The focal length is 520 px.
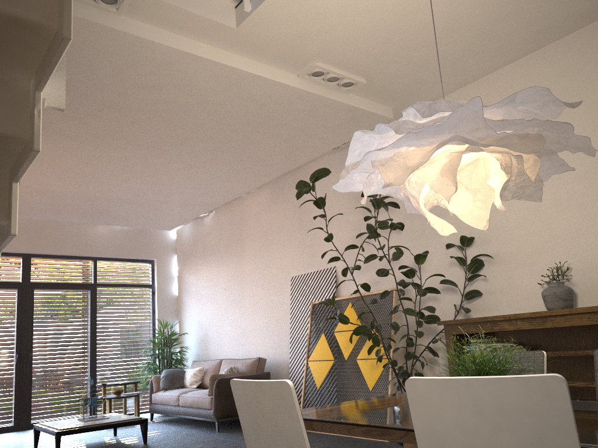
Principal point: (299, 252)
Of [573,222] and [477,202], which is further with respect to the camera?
[573,222]

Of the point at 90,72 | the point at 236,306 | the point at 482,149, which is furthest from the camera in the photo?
the point at 236,306

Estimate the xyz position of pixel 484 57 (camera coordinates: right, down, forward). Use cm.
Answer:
(173, -181, 480)

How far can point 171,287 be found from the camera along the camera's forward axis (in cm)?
1029

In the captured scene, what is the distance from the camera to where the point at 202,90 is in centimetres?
479

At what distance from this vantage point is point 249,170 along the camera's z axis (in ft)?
23.0

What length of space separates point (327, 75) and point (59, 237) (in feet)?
20.8

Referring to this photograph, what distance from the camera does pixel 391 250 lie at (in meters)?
5.99

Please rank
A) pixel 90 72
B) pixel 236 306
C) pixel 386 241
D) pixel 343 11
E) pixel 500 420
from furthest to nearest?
1. pixel 236 306
2. pixel 386 241
3. pixel 90 72
4. pixel 343 11
5. pixel 500 420

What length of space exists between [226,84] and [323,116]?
4.01ft

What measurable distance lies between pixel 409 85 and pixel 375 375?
310cm

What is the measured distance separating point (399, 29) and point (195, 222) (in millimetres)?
6419

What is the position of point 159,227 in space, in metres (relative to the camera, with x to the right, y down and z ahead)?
(-2.64, -0.47, 9.80)

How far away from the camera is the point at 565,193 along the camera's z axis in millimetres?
4470

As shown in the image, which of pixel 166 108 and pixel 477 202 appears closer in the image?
pixel 477 202

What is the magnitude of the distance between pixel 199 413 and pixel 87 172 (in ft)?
11.6

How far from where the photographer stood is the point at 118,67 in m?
4.33

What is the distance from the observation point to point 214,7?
4.02 meters

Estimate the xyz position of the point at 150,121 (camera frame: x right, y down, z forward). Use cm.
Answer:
(-154, -136, 535)

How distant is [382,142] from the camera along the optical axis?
2233 millimetres

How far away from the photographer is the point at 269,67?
15.4ft

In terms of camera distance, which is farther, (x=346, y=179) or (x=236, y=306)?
(x=236, y=306)

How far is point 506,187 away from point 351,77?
113 inches
